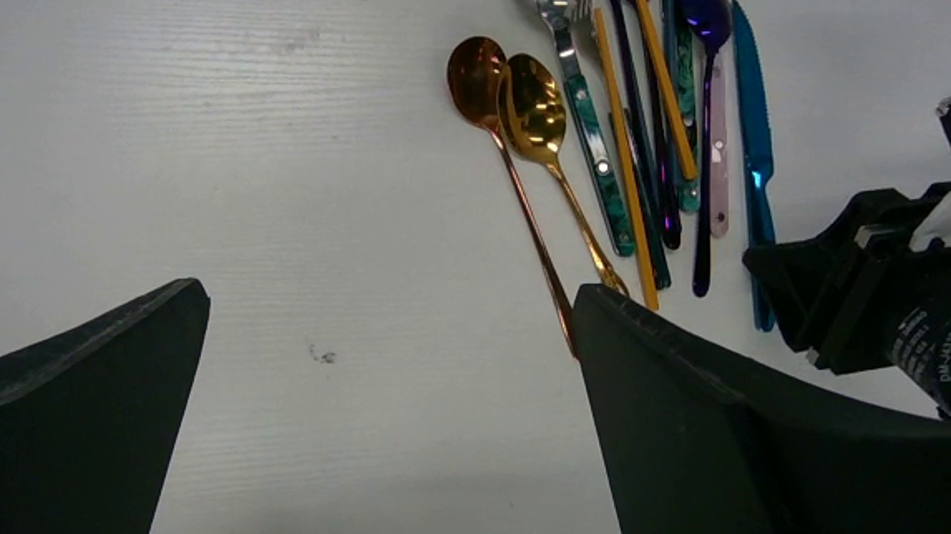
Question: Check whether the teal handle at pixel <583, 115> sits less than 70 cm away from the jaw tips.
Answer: yes

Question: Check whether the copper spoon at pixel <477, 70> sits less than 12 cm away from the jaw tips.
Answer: no

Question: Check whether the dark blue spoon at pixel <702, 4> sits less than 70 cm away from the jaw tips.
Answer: yes

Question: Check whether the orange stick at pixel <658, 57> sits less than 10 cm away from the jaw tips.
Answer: no

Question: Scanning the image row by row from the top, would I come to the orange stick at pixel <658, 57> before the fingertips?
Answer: yes

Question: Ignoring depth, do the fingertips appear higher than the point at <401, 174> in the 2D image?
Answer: no

